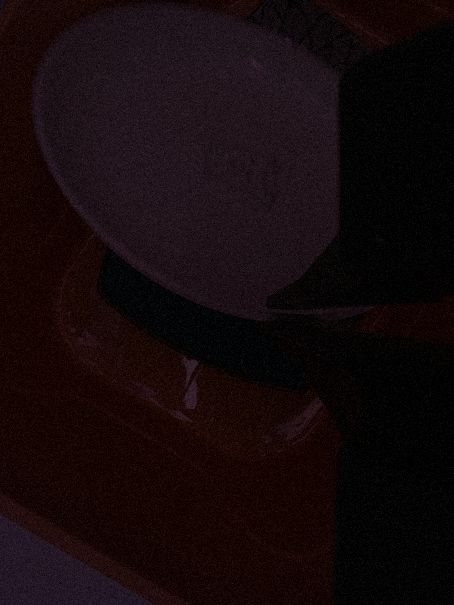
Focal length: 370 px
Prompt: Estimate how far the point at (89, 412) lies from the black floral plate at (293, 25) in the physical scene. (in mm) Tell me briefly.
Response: About 293 mm apart.

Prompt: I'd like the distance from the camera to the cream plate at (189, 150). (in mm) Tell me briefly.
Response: Maybe 175 mm.

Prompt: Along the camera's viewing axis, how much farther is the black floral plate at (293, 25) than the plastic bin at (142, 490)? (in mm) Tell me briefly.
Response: 55 mm, approximately.

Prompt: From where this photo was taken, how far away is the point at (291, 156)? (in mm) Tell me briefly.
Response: The point at (291, 156) sits about 195 mm away.

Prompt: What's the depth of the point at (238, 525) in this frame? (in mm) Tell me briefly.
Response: Depth: 208 mm.

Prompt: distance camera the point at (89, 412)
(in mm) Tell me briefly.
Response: Roughly 237 mm.

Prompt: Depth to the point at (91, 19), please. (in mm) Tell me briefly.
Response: 168 mm from the camera.

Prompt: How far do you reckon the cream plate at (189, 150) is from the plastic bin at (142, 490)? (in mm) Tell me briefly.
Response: Estimated: 176 mm.

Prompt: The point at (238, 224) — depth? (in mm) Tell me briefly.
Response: It's roughly 166 mm from the lens.

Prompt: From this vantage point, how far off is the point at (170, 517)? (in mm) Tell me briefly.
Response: 189 mm from the camera.

